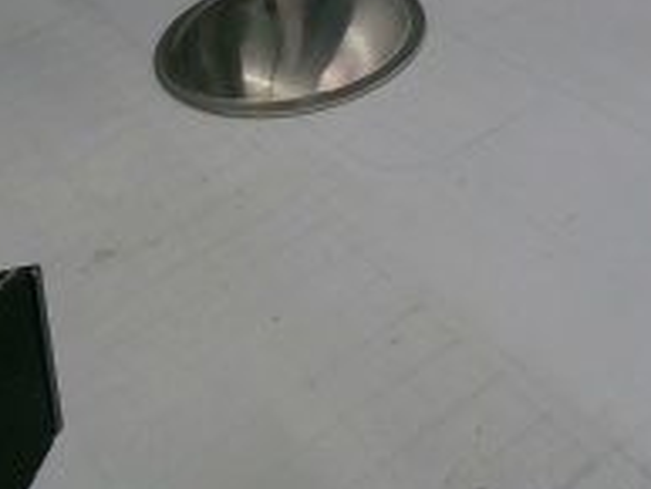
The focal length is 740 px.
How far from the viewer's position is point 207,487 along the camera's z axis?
22.0 centimetres

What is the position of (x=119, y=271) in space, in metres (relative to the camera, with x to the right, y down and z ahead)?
(-0.082, 0.011, 0.291)

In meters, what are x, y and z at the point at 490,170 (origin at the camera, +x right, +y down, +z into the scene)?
(0.068, -0.030, 0.304)

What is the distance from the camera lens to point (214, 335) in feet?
0.858

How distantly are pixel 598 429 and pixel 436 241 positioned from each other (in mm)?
93

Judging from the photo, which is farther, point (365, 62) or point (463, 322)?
point (365, 62)

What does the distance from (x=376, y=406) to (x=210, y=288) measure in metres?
0.083

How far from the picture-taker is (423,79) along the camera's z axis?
0.356 meters

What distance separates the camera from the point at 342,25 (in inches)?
15.40

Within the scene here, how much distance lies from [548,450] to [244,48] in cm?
26.0

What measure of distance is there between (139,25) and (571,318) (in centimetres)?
31.0

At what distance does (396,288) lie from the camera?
26.6cm

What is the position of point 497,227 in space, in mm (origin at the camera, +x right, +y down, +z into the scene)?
(66, -6, 281)

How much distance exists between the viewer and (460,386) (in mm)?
234

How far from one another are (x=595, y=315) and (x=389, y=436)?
0.269 feet

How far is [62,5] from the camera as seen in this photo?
0.467m

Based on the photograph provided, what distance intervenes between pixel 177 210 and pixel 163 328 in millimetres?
64

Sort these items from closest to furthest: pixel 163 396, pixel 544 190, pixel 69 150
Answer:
pixel 163 396 < pixel 544 190 < pixel 69 150

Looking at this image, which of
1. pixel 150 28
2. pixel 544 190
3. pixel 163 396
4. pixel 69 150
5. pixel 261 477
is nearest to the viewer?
pixel 261 477

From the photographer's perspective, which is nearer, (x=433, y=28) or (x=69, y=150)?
(x=69, y=150)

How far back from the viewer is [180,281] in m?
0.283

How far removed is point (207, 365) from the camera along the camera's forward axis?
25.2cm
